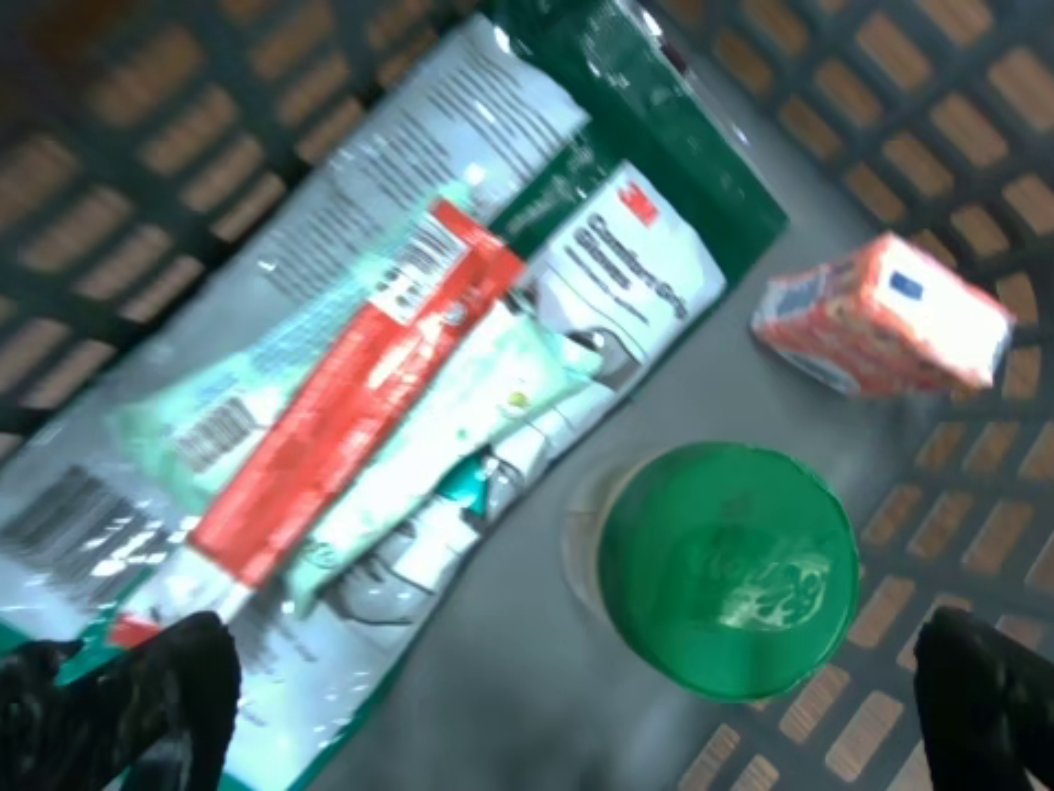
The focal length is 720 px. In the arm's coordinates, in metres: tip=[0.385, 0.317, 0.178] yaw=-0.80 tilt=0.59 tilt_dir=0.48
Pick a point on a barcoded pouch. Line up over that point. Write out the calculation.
Barcoded pouch: pixel (455, 271)
Going straight down, the gripper lands at: (491, 539)
Error right in the picture ~ -0.015 m
Error up in the picture ~ 0.083 m
Picture right, in the arm's axes = (cos(yaw), sin(yaw)) = (cos(-0.80), sin(-0.80)) = (0.697, -0.717)
Picture up, in the arm's axes = (-sin(yaw), cos(yaw)) = (0.717, 0.697)
Move = error right * picture right + error up * picture up = -0.015 * (0.697, -0.717) + 0.083 * (0.717, 0.697) = (0.049, 0.069) m
Target = tip + move = (0.385, 0.317) + (0.049, 0.069) = (0.434, 0.386) m
Length of the move = sqrt(0.049**2 + 0.069**2) = 0.085 m
Lined up already (within 0.02 m)? 0.085 >= 0.02, so no
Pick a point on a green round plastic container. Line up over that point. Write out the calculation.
Green round plastic container: pixel (727, 548)
Going straight down, the gripper lands at: (491, 539)
Error right in the picture ~ 0.046 m
Error up in the picture ~ 0.007 m
Picture right, in the arm's axes = (cos(yaw), sin(yaw)) = (cos(-0.80), sin(-0.80)) = (0.697, -0.717)
Picture up, in the arm's axes = (-sin(yaw), cos(yaw)) = (0.717, 0.697)
Move = error right * picture right + error up * picture up = 0.046 * (0.697, -0.717) + 0.007 * (0.717, 0.697) = (0.037, -0.028) m
Target = tip + move = (0.385, 0.317) + (0.037, -0.028) = (0.422, 0.289) m
Length of the move = sqrt(0.037**2 + (-0.028)**2) = 0.046 m
Lined up already (within 0.02 m)? 0.046 >= 0.02, so no
